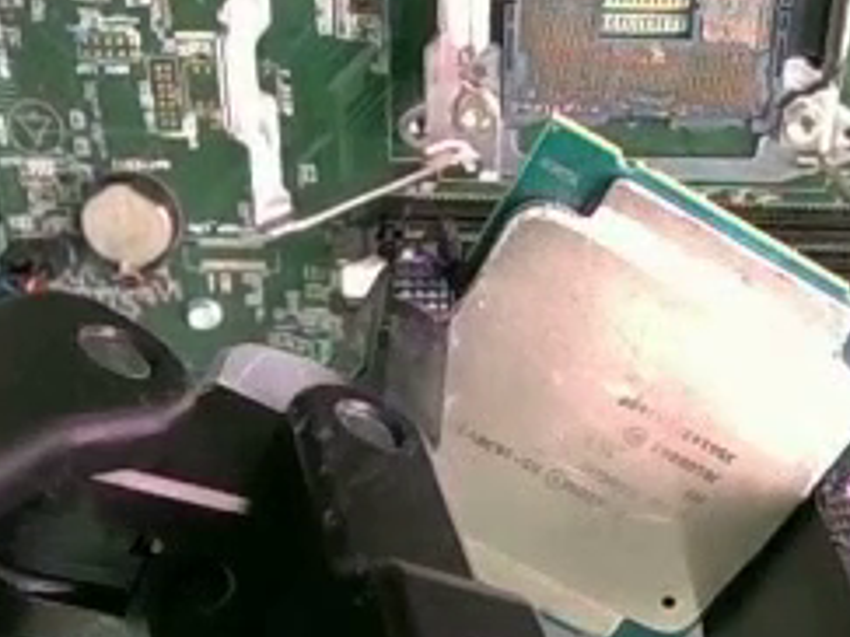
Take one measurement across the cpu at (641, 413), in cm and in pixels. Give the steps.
Real size ≈ 4.3 cm
Edges: (458, 294), (792, 511)
Size in pixels = sqrt((792 - 458)^2 + (511 - 294)^2) = 398 px
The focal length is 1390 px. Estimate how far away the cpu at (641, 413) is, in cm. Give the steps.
Distance from the camera = focal length * real size / size in pixels = 1390 * 4.3 / 398 = 15.0 cm
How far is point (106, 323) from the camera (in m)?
0.11
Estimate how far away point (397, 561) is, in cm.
9.9
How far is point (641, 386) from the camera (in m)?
0.14
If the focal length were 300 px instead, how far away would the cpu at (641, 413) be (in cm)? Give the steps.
Distance from the camera = focal length * real size / size in pixels = 300 * 4.3 / 398 = 3.2 cm
